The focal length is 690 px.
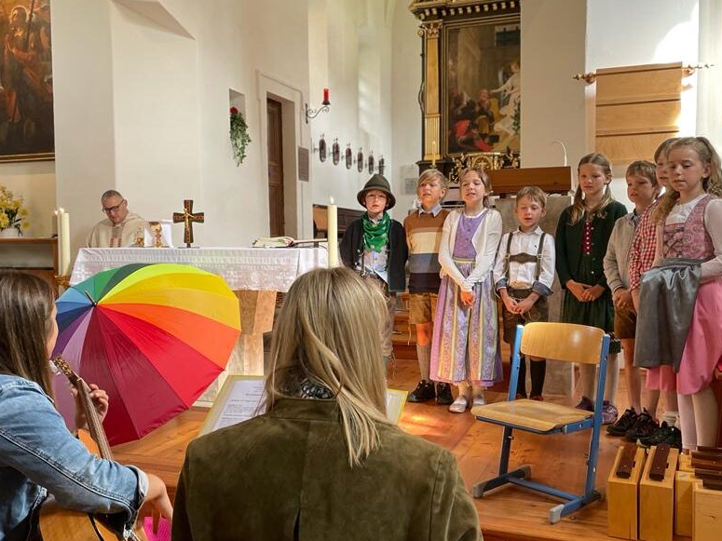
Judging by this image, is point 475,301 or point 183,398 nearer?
point 183,398

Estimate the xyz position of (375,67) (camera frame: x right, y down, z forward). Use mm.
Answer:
(285, -3852, 13179)

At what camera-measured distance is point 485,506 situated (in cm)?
279

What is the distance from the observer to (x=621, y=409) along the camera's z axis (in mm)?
4278

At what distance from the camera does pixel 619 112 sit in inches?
229

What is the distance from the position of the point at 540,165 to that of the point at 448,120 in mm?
5603

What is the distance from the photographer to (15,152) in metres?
7.78

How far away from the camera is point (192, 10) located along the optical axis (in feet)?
23.4

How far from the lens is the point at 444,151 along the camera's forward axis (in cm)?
1217

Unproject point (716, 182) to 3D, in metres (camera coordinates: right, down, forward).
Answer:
(1.55, -0.38, 3.00)

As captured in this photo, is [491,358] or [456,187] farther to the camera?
[456,187]

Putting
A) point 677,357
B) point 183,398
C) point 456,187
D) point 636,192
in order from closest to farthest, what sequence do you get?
point 183,398
point 677,357
point 636,192
point 456,187

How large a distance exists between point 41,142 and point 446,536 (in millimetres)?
7820

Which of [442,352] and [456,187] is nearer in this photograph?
[442,352]

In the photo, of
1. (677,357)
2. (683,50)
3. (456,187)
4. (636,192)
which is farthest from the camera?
(456,187)

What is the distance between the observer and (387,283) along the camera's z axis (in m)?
4.43

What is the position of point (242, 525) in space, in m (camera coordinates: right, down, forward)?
(-0.18, 0.39, 1.05)

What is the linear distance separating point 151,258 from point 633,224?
2766 mm

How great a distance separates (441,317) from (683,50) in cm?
338

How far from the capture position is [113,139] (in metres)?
6.60

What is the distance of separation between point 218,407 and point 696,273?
2.02m

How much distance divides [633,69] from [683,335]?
11.6ft

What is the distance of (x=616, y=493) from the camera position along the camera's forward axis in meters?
2.44
